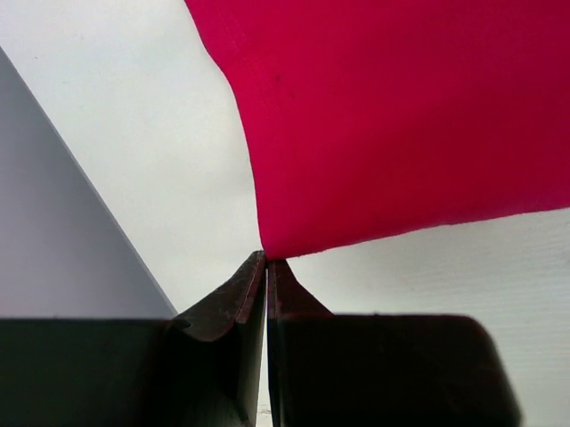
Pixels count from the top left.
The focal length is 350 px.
(1) For this image, determine the depth of the point at column 166, row 170. [inches]
Solution: 9.1 inches
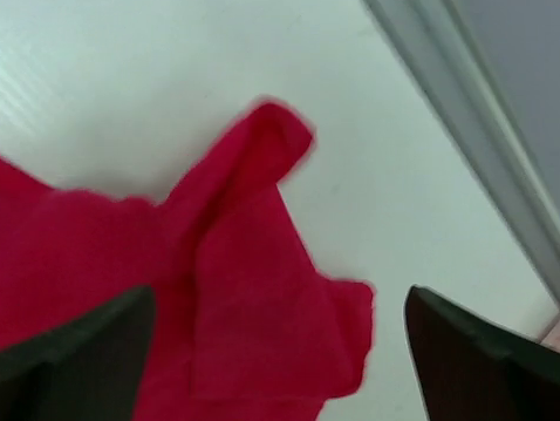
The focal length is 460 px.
(2) For this image, determine the depth of the point at column 347, row 43. [inches]
Solution: 11.6 inches
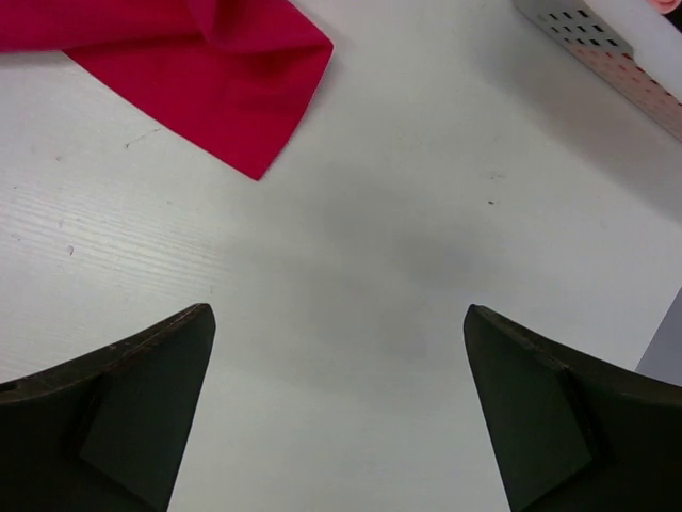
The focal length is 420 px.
(3) For this image, determine the depth of the point at column 165, row 63. [inches]
Solution: 8.3 inches
